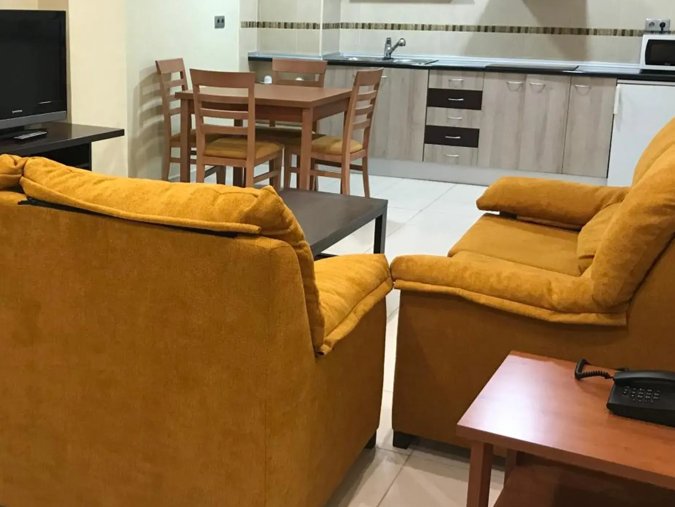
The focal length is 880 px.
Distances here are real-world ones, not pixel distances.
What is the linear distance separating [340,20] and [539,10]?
1.58m

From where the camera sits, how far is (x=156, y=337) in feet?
6.19

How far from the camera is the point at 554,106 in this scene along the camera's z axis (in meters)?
6.21

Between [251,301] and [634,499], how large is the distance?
1.04 m

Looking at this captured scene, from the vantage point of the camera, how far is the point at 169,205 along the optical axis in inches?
72.1

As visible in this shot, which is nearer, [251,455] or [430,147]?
[251,455]

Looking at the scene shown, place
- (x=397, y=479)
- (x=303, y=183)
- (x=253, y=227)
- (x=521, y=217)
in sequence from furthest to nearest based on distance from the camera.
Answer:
(x=303, y=183) → (x=521, y=217) → (x=397, y=479) → (x=253, y=227)

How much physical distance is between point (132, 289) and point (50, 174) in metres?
0.34

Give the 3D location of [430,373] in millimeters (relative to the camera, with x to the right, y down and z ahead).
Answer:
(261, 340, 2562)

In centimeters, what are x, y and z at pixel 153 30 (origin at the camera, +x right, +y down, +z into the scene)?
(-122, -147, 568)

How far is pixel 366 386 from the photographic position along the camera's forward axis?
243cm

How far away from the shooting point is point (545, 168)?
20.8 feet

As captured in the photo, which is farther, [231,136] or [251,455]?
[231,136]

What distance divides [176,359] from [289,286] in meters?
0.31

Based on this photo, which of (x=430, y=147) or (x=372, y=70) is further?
(x=430, y=147)

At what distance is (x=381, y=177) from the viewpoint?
6792 mm

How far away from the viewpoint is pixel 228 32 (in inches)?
263

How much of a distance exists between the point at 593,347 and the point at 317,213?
1.56 m

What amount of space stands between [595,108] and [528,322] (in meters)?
4.05

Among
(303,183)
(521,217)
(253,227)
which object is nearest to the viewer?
(253,227)

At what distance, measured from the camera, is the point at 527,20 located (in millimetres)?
6731

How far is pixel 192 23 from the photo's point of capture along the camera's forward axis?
6.15 metres

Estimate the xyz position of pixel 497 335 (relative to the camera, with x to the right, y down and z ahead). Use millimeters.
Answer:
(432, 219, 2465)
